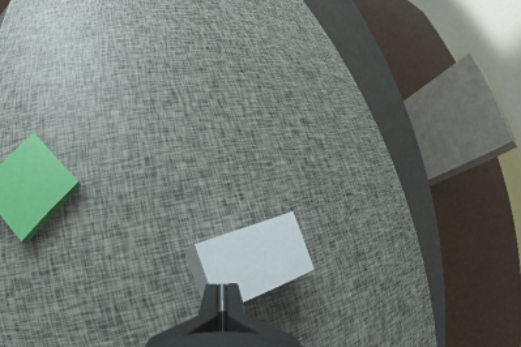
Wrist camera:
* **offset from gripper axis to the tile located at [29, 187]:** 0.127 m left, 0.058 m up
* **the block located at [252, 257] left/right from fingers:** 0.018 m right
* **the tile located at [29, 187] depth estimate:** 0.153 m
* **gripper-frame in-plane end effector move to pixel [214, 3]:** 0.008 m left, 0.251 m up
